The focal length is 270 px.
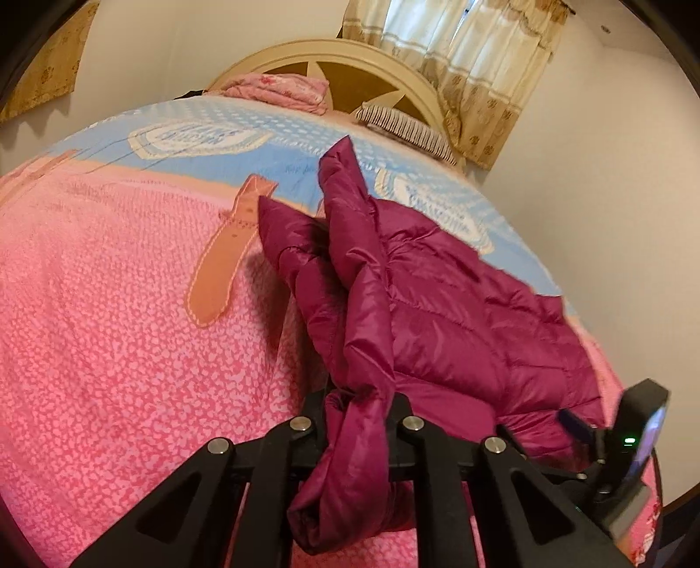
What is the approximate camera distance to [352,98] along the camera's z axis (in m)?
1.337

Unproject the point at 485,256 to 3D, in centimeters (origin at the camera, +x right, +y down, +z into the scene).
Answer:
(27.9, -9.3, 50.7)

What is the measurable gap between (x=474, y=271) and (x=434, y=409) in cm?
18.2

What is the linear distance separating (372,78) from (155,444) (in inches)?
72.71

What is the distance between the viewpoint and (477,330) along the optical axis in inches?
8.37

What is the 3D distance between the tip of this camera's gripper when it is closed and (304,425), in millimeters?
55

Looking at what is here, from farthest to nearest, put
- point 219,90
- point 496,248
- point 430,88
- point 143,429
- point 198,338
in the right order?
point 430,88 → point 219,90 → point 496,248 → point 198,338 → point 143,429

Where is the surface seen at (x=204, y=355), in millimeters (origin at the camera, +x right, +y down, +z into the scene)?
(-100, 37, 164)

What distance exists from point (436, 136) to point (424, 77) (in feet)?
1.464

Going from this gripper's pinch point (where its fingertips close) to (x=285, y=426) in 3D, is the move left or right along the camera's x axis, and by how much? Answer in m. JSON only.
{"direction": "left", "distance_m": 0.020}

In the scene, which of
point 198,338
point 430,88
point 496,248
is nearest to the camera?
point 198,338

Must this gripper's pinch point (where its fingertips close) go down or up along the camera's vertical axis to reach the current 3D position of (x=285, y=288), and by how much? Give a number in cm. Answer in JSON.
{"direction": "up", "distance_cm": 4.6}

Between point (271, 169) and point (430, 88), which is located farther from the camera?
point (430, 88)

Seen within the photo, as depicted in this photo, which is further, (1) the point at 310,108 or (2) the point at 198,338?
(1) the point at 310,108

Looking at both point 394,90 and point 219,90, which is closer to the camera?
point 219,90

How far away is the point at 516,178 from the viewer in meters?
1.632

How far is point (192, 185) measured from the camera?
11.56 inches

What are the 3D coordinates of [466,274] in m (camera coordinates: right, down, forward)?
(0.125, -0.029, 0.274)

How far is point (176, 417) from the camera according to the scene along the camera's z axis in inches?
5.06

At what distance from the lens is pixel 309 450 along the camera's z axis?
0.236ft

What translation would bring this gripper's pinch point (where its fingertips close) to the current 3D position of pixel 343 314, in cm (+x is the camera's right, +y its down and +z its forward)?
(-0.3, -2.8, 0.2)

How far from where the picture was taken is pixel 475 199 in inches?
37.05

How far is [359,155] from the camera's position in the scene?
0.671 metres

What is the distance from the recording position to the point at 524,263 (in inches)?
25.04

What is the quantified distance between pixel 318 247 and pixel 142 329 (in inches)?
5.54

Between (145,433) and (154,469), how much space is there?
0.023 m

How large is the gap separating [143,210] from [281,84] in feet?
3.988
